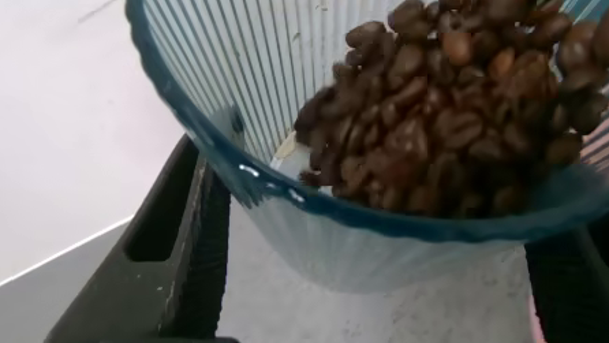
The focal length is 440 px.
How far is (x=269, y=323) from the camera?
385 millimetres

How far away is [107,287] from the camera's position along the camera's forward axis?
0.076 m

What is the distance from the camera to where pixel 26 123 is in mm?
445

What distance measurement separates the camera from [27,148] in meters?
0.467

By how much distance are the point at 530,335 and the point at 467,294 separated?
0.154 feet

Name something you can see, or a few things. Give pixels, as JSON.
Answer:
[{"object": "translucent blue-green ribbed cup", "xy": [313, 53]}]

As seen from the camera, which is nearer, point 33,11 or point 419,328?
point 419,328

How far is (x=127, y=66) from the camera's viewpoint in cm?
40.9

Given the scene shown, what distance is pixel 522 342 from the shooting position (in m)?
0.271

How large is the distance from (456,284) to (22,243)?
530 mm

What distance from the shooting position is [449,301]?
309 mm

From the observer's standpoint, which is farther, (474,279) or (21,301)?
(21,301)

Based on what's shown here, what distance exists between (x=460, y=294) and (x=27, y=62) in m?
0.409

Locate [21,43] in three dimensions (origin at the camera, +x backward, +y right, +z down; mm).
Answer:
(-385, -242, -110)

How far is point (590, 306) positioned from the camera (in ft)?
0.256

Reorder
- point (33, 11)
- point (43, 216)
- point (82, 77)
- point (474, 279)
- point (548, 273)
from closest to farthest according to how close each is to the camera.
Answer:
point (548, 273) → point (474, 279) → point (33, 11) → point (82, 77) → point (43, 216)

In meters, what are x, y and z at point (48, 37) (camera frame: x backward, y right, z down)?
(-0.383, -0.218, -0.115)
